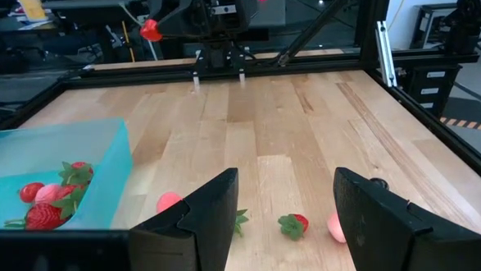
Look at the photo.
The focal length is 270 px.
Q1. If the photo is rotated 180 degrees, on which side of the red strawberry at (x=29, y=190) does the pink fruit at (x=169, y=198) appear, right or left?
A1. left

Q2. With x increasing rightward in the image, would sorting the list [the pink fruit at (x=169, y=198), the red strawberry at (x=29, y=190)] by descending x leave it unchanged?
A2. yes

